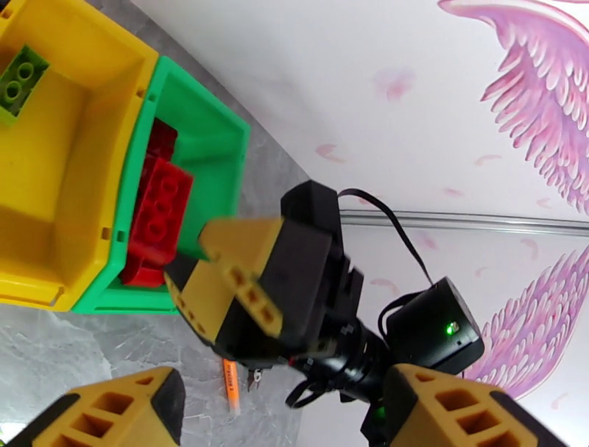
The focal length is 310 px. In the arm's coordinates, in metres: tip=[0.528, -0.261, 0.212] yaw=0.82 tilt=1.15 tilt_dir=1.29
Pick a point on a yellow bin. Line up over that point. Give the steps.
Yellow bin: pixel (66, 243)
Spot straight below the gripper: (74, 300)
Error right in the picture ≈ 0.003 m
Error up in the picture ≈ 0.035 m
Picture right, in the arm's axes = (cos(yaw), sin(yaw)) = (cos(0.82), sin(0.82)) = (0.682, 0.731)
Picture up, in the arm's axes = (-sin(yaw), cos(yaw)) = (-0.731, 0.682)
Move = error right · picture right + error up · picture up = 0.003 · (0.682, 0.731) + 0.035 · (-0.731, 0.682) = (-0.024, 0.026) m
Target = tip + move = (0.528, -0.261) + (-0.024, 0.026) = (0.504, -0.235) m
Length of the move = √((-0.024)² + 0.026²) = 0.035 m
Lined up to begin with (within 0.02 m)? 0.035 ≥ 0.02, so no
